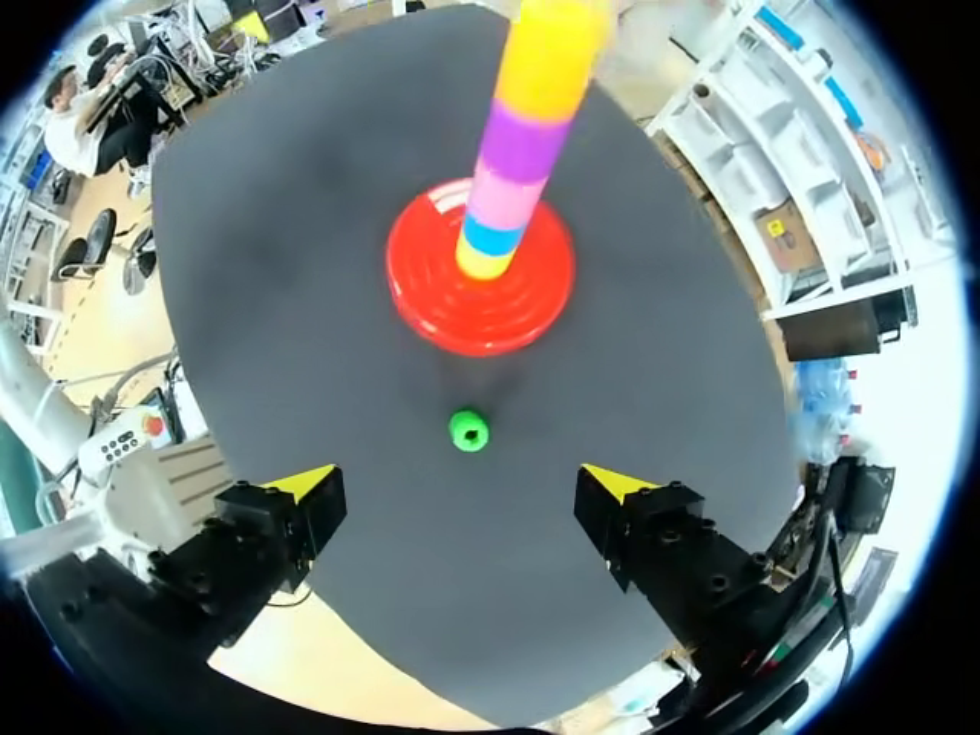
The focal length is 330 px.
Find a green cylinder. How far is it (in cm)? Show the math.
Location: (470, 431)
Edges: (449, 431), (489, 431)
Apparent size = 489 - 449 = 40 px
Actual size ≈ 2.9 cm
Depth = focal length × actual size / apparent size = 330 × 2.9 / 40 = 23.9 cm
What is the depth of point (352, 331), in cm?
28.1
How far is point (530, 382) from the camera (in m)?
0.290
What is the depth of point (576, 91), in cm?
8.5
